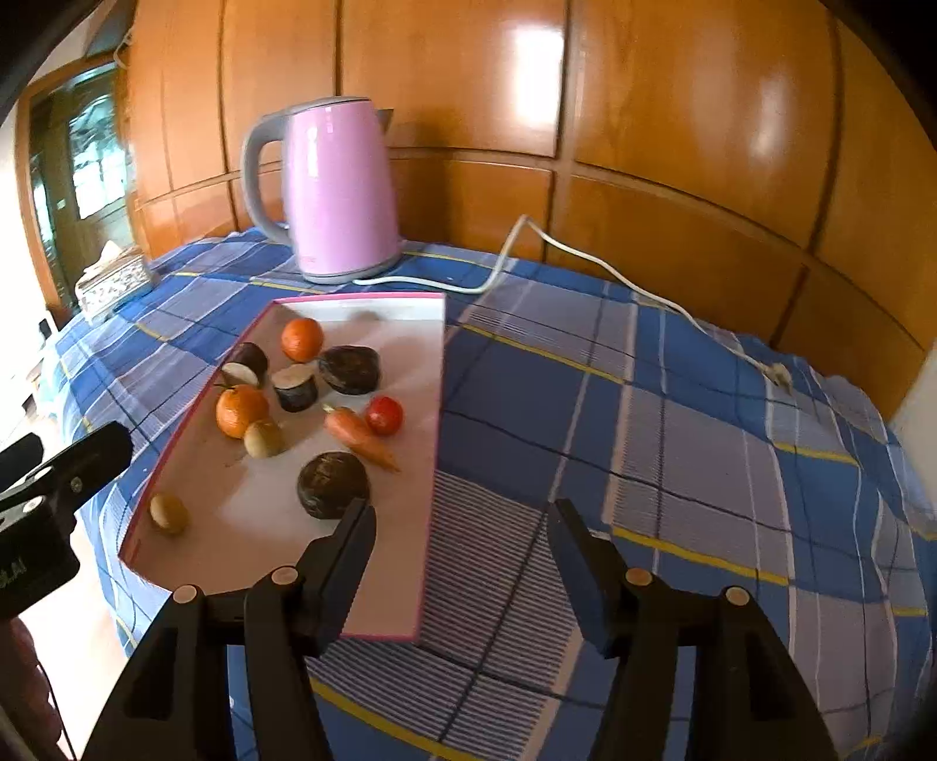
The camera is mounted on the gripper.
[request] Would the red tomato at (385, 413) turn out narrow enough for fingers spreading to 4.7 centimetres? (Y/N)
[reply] Y
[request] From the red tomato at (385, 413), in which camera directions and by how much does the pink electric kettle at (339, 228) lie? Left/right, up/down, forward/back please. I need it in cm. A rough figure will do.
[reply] left: 9, up: 22, forward: 14
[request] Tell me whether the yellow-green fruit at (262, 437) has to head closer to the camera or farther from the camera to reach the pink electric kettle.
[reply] farther
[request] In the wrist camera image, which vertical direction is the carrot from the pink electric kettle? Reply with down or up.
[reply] down
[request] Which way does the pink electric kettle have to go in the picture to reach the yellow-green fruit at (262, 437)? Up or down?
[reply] down
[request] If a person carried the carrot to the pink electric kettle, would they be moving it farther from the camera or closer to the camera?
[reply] farther
